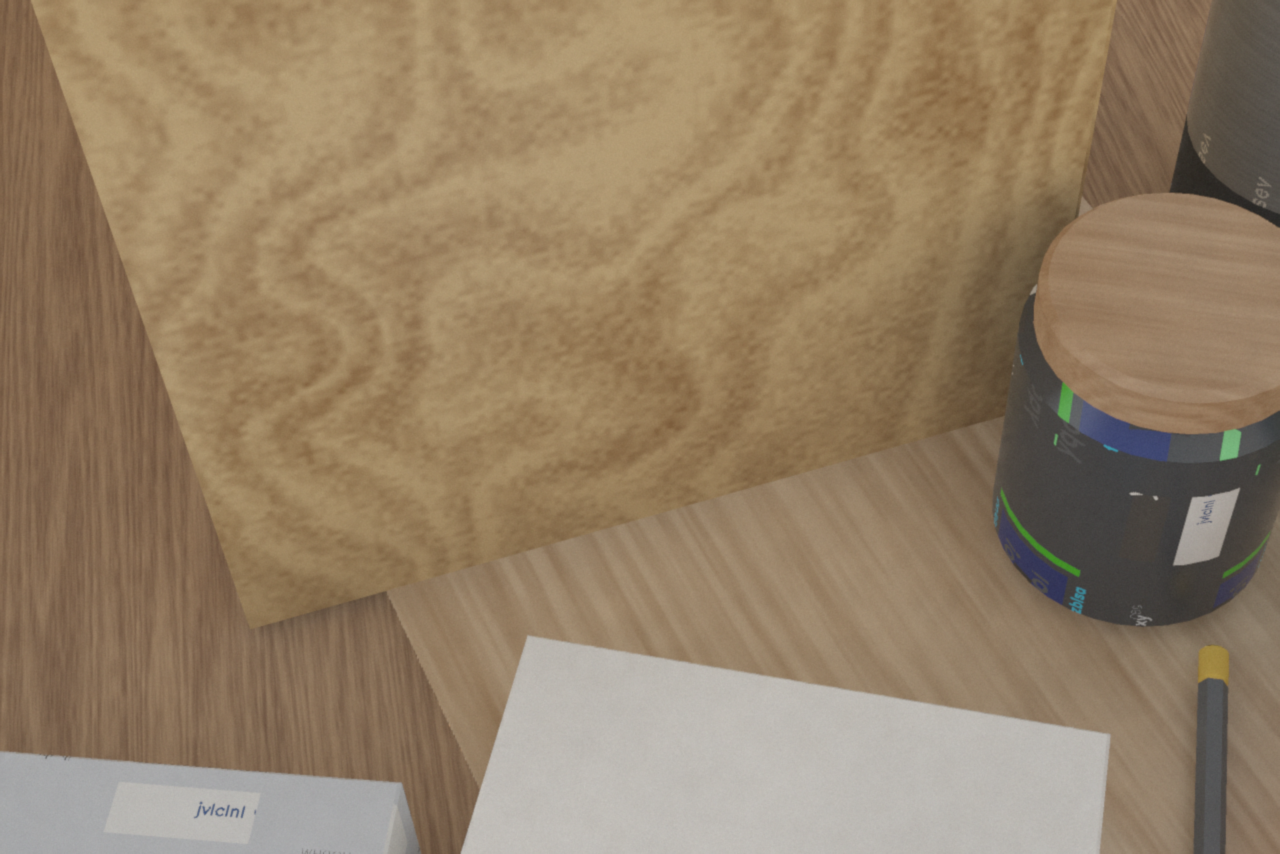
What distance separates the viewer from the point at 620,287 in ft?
1.574

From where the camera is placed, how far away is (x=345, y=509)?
510 mm

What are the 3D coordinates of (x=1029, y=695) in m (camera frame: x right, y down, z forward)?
(0.098, 0.068, 0.513)

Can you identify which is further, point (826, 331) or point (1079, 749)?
point (826, 331)

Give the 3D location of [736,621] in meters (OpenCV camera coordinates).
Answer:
(0.025, 0.051, 0.530)

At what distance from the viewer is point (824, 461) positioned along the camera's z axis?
559mm

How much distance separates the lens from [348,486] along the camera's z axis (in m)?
0.504

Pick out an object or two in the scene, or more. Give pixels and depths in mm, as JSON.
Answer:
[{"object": "jar", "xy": [1145, 411], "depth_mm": 458}]

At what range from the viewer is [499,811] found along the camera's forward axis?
461 mm

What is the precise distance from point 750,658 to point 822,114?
0.479 ft

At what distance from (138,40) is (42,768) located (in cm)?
17.8

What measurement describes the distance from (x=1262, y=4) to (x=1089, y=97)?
0.074 metres

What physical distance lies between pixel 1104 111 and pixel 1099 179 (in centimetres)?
3.1

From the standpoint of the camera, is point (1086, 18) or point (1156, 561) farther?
point (1156, 561)

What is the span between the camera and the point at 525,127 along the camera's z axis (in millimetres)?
433

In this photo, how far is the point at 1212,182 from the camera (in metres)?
0.574

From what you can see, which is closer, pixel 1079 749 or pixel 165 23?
pixel 165 23

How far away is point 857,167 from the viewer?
474mm
